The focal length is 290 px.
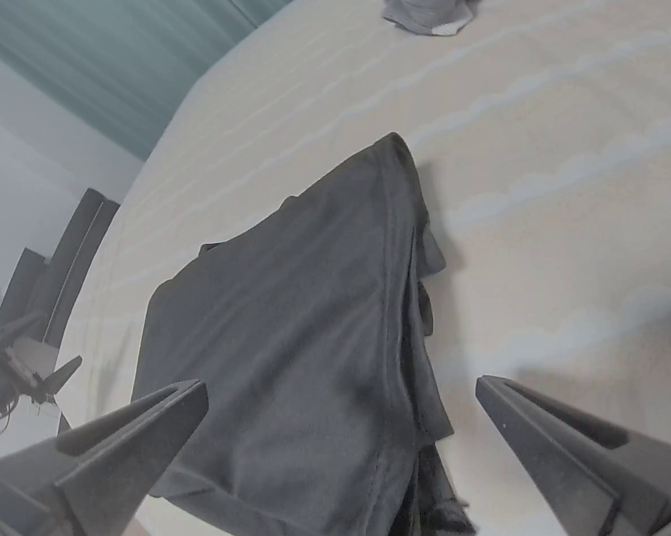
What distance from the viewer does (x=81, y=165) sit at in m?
1.741

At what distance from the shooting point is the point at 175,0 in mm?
1007

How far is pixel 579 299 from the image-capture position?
10.5 centimetres

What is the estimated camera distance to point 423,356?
0.127m

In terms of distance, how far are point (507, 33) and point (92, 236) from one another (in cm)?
260.3

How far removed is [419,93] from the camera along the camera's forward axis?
210 mm

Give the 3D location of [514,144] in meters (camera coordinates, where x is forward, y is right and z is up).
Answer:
(0.147, 0.106, 0.070)

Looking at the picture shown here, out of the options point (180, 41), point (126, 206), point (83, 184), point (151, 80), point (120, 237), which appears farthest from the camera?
point (83, 184)

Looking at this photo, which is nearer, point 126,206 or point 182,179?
point 182,179

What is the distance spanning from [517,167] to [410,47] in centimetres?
19.9

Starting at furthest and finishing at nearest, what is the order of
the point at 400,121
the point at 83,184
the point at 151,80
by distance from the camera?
1. the point at 83,184
2. the point at 151,80
3. the point at 400,121

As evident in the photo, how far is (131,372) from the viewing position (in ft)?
1.039

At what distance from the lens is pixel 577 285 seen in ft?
0.353

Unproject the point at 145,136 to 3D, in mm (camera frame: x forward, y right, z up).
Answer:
(1897, -1486, 995)

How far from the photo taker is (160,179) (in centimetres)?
61.7

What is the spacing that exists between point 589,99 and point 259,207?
278 millimetres

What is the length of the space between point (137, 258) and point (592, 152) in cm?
61.3

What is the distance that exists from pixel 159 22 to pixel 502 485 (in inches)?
78.71

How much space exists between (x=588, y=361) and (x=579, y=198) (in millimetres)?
77

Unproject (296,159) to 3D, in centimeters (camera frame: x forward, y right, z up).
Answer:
(27.5, -3.8, 10.6)

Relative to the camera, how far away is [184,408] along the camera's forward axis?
0.257 ft

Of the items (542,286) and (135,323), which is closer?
(542,286)

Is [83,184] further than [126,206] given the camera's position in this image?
Yes
